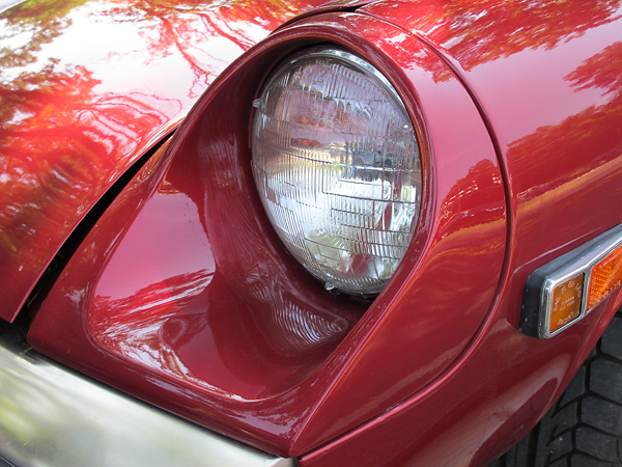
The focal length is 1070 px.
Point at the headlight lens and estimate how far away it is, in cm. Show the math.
Location: (338, 167)
Edge pixels: (311, 51), (365, 292)
Span in the image = sqrt((365 - 311)^2 + (292 - 51)^2) = 247 px
True span ≈ 17.1 cm
Distance = focal length * true span / span in the image = 1070 * 17.1 / 247 = 74.1 cm
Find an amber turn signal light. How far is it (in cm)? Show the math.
Location: (566, 302)
Edge pixels: (552, 332), (578, 274)
Span in the image = sqrt((578 - 552)^2 + (332 - 274)^2) = 64 px
True span ≈ 4.5 cm
Distance = focal length * true span / span in the image = 1070 * 4.5 / 64 = 75.2 cm
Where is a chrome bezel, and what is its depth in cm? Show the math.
Location: (390, 91)
Edge pixels: (330, 44), (373, 297)
Span in the image = sqrt((373 - 330)^2 + (297 - 44)^2) = 257 px
True span ≈ 17.4 cm
Distance = focal length * true span / span in the image = 1070 * 17.4 / 257 = 72.4 cm
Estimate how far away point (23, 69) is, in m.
0.982
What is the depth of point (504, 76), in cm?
72.0
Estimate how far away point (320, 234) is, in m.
0.763
